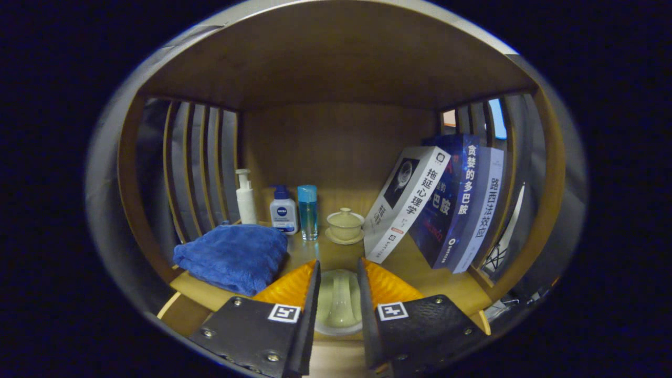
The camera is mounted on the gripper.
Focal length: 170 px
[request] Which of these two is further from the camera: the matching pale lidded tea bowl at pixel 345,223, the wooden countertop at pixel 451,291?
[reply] the matching pale lidded tea bowl
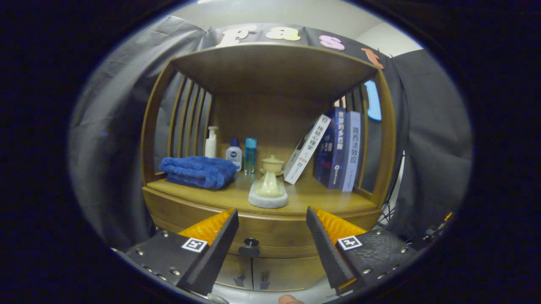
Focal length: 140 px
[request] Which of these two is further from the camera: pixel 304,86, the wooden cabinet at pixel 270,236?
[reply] pixel 304,86
